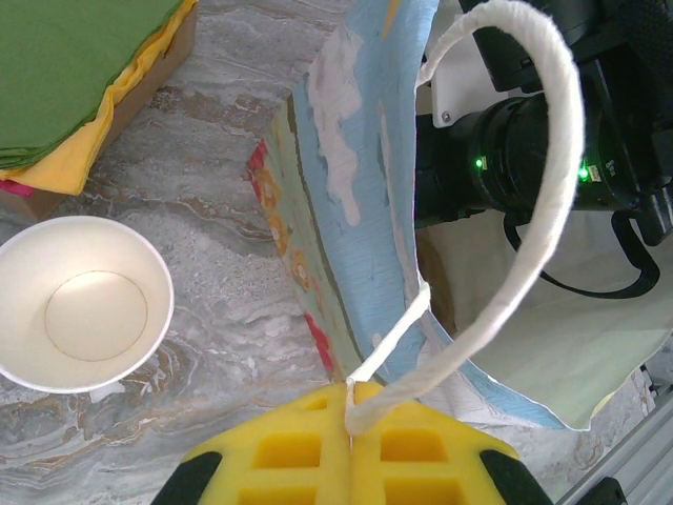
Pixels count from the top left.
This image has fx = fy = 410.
Prompt: Of pixel <404, 19> and pixel <90, 77>, which one is farther from the camera?
Response: pixel <90, 77>

Prompt: Which is the more faraway one, pixel <66, 56> or pixel <15, 374>?
Response: pixel <66, 56>

Prompt: What's the depth of pixel <32, 278> in this frame? (Unit: millimeters) Digits only.
Response: 233

Prompt: need distance pixel <102, 460> to pixel <90, 77>
(Unit: millimeters) Digits only.
Response: 260

Prompt: How far is pixel <49, 47> from me, looking through this camera? (Unit: millimeters) Digits only.
Response: 269

Prompt: Kindly provide the distance between pixel <15, 374> and pixel <404, 19>. (Unit: millimeters) Digits only.
Response: 226

Prompt: Is pixel <102, 460> less than 560 mm away from where the picture was taken?
Response: yes

Prompt: how far pixel <49, 47> from pixel <32, 278>
(Unit: millimeters) Digits only.
Response: 155

